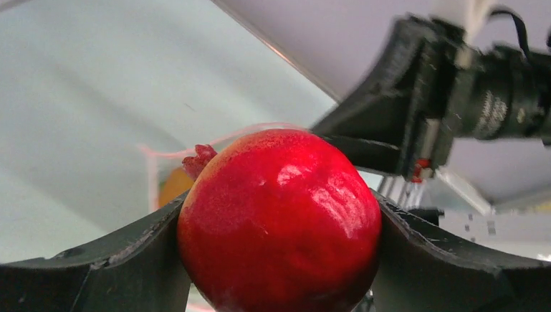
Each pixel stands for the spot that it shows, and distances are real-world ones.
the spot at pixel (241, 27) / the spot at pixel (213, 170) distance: 0.652 meters
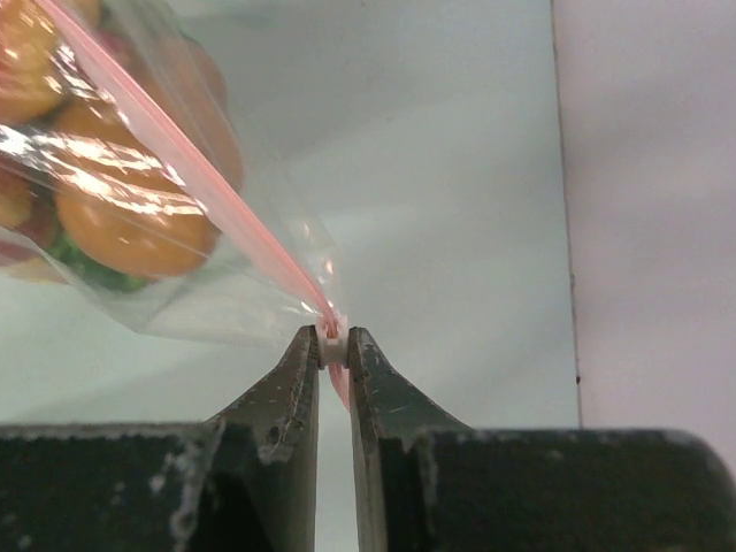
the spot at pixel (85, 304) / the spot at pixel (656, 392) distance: 0.641 meters
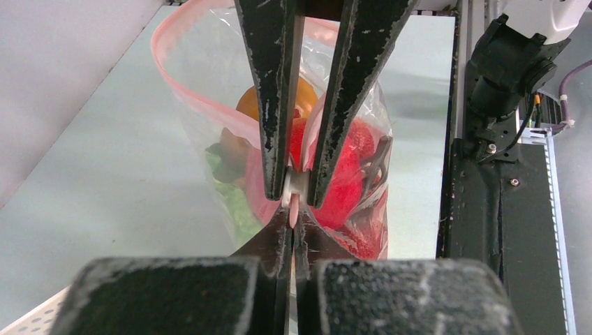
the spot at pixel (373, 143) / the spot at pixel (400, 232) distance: 0.257 meters
